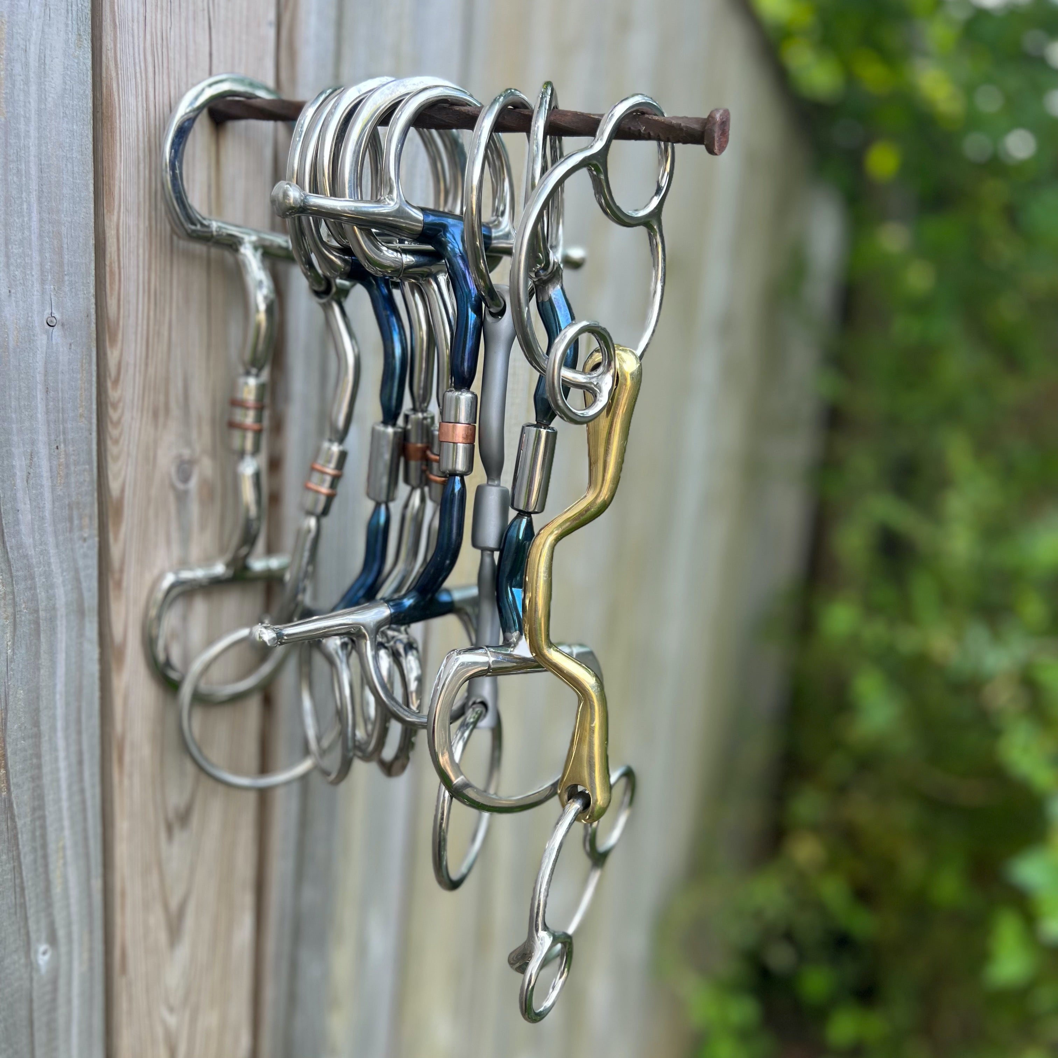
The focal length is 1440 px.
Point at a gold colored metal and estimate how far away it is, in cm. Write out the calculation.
Position in the image: (540, 590)
Opposite edges: (565, 802), (620, 345)
Apparent span = √((620 − 565)² + (802 − 345)²) = 460 px
Physical span ≈ 13.2 cm
Depth = focal length × physical span ÷ apparent span = 1440 × 13.2 ÷ 460 = 41.3 cm
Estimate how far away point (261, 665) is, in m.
0.528
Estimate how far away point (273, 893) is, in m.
0.566
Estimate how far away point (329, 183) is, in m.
0.413
